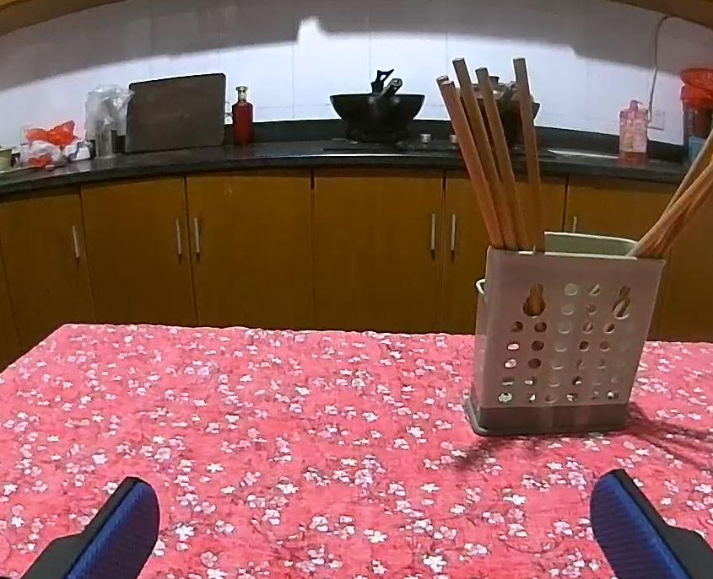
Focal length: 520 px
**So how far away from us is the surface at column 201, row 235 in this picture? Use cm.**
roughly 152 centimeters

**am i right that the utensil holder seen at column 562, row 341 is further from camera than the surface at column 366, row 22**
no

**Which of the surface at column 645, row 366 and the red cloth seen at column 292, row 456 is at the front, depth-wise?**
the red cloth seen at column 292, row 456

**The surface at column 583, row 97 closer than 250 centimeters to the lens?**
yes

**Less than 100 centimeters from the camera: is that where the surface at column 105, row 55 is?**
no

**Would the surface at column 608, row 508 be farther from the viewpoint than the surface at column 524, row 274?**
no

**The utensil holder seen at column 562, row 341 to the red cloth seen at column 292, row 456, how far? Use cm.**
roughly 21 centimeters

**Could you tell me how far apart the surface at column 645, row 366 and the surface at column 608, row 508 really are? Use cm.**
roughly 45 centimeters

